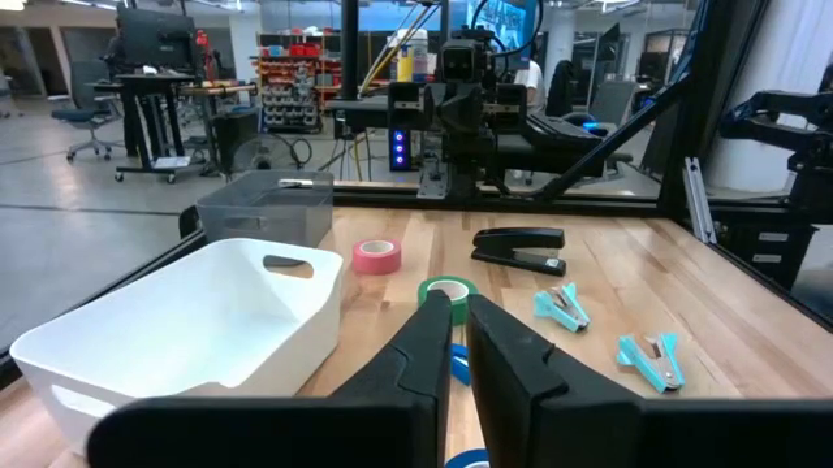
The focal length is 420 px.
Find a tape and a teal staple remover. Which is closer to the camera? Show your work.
Tape: at (378, 254), depth ≈ 52.8 cm
Teal staple remover: at (657, 368), depth ≈ 36.7 cm
Compare the depths: 36.7 < 52.8
Answer: teal staple remover
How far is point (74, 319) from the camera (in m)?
0.275
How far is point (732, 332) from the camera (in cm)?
42.4
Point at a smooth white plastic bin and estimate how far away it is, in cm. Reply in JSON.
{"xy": [218, 329], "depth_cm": 38.7}
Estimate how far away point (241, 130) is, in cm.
311.0
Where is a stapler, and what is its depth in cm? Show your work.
Pixel: (496, 242)
Edge pixels: (518, 267), (522, 228)
Size in pixels = √((522 − 518)² + (267 − 228)²) = 39 px
True size ≈ 5.1 cm
Depth = focal length × true size ÷ size in pixels = 420 × 5.1 ÷ 39 = 54.9 cm
